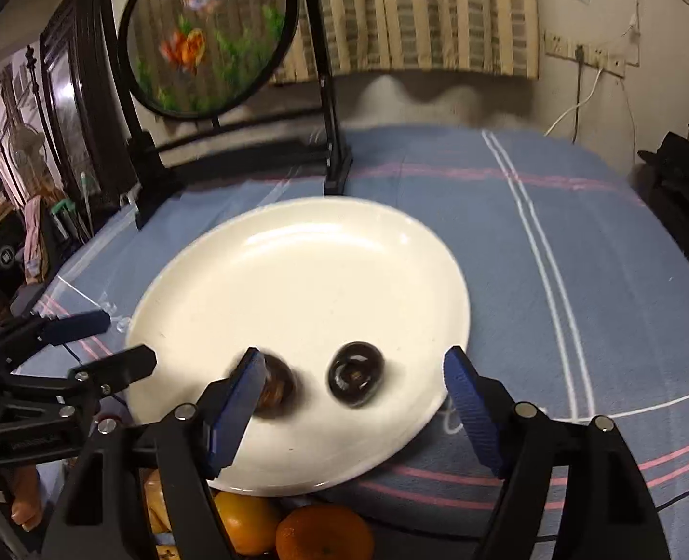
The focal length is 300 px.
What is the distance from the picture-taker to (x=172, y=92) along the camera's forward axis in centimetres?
31.7

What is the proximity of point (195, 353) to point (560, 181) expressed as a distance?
433mm

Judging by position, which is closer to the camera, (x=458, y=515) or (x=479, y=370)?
(x=458, y=515)

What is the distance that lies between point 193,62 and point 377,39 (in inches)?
26.37

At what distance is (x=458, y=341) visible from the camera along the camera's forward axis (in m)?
0.15

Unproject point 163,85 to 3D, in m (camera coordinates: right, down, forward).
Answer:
(-0.274, -0.285, 0.307)

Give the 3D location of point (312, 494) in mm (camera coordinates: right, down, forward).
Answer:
(-18, 115, 129)

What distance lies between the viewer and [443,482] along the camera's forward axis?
0.12 m

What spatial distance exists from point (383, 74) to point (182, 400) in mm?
989

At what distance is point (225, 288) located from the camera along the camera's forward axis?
251mm

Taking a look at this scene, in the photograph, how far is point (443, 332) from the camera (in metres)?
0.17

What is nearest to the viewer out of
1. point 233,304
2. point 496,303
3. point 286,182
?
point 496,303

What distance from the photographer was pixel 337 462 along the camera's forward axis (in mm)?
125

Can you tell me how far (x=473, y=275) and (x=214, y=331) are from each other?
209 mm

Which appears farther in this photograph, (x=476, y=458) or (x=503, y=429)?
(x=476, y=458)

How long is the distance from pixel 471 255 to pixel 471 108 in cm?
83.0

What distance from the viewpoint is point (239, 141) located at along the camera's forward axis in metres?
1.06

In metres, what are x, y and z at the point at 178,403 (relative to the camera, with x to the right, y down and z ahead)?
(-0.116, 0.086, 0.170)

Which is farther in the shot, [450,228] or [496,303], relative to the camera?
[450,228]

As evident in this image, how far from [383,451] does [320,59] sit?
14.83 inches

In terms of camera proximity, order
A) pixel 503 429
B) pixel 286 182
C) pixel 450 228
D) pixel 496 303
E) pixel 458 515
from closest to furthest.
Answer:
pixel 503 429 → pixel 458 515 → pixel 496 303 → pixel 450 228 → pixel 286 182

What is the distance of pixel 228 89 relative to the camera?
12.53 inches

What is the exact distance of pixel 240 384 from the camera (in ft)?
0.29
